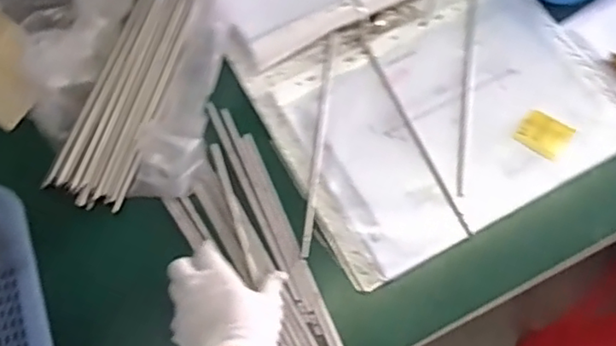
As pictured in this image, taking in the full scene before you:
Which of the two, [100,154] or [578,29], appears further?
[578,29]

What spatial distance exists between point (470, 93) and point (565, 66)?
0.110 meters

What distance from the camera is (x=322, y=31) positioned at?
0.640 meters

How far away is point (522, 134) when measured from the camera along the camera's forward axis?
0.624 meters

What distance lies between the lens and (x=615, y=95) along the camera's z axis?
25.27 inches

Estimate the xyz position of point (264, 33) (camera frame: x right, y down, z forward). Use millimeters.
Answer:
(-45, -144, 640)

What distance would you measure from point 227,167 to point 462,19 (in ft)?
0.994

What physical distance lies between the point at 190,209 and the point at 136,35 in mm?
195

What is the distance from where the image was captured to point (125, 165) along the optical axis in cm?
60.4

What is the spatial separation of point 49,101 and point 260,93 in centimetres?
21.2

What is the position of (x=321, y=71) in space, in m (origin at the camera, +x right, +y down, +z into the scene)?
(0.014, -0.108, 0.653)

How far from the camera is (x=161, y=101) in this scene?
634 mm

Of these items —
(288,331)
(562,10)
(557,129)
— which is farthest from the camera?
(562,10)

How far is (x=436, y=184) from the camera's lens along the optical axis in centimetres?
60.7

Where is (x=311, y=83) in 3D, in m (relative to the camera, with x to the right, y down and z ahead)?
(0.004, -0.094, 0.650)

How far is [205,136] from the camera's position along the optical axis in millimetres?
620

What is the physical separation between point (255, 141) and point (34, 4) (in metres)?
0.274

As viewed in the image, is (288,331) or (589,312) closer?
(288,331)

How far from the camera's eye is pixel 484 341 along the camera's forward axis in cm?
113.2

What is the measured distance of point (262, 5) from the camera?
26.16 inches

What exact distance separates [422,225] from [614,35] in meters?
0.310

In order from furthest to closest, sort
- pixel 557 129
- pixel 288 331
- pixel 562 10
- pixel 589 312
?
pixel 589 312 > pixel 562 10 > pixel 557 129 > pixel 288 331
